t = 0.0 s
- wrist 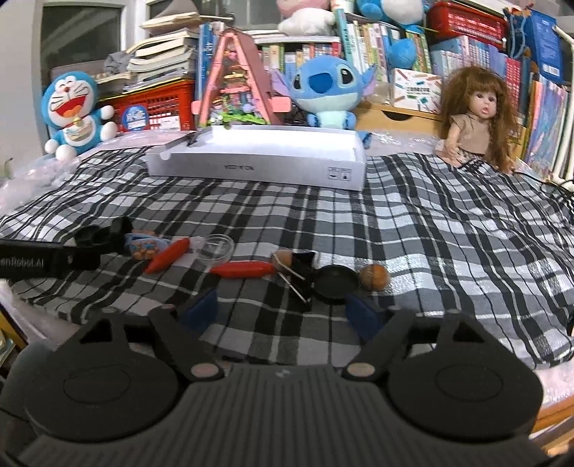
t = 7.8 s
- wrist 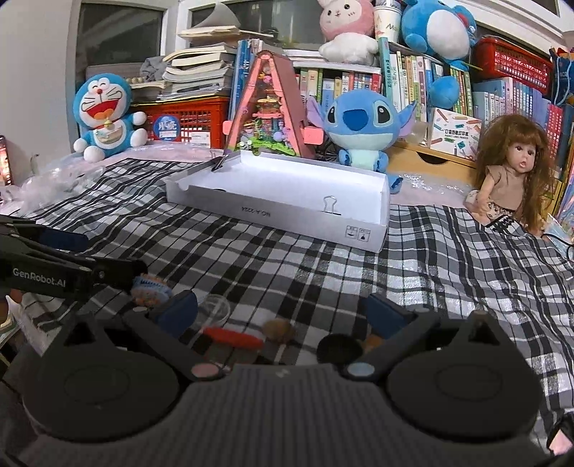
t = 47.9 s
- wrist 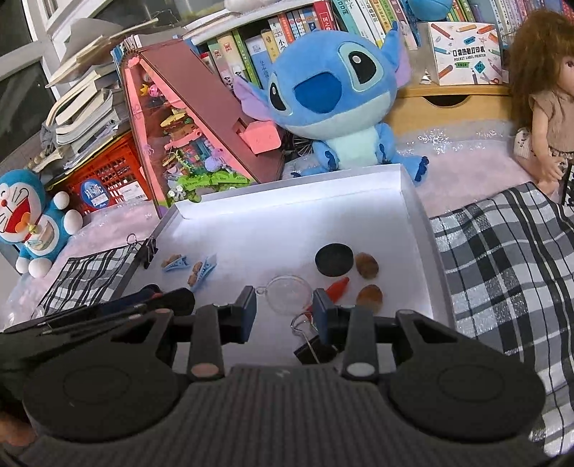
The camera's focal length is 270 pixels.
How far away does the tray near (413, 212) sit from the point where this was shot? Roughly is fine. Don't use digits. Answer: Twenty-three centimetres.
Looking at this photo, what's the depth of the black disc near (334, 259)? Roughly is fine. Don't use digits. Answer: Twenty-three centimetres.
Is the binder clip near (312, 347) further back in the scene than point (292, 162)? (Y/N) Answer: N.
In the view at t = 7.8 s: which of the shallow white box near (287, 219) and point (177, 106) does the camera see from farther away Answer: Point (177, 106).
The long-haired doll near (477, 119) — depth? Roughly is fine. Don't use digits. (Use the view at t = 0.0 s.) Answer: Forty-one centimetres.
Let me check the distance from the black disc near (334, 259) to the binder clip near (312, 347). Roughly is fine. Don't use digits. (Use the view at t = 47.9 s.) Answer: Eight centimetres.
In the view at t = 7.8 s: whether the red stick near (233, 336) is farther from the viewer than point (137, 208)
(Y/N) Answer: N.
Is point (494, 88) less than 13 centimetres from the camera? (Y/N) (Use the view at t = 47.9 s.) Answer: N.
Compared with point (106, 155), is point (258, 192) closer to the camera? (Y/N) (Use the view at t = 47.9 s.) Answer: Y.
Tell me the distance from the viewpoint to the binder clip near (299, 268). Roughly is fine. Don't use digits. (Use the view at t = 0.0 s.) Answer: Seventeen centimetres.
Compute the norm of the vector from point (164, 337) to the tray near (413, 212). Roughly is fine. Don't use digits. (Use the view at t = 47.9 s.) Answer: Twenty-three centimetres.
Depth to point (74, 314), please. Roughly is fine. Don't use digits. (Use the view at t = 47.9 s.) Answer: Sixteen centimetres.
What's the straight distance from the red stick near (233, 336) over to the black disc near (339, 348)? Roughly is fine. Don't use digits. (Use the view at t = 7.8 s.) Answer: Eight centimetres.
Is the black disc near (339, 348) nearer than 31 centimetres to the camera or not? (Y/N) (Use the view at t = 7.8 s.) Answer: Y.
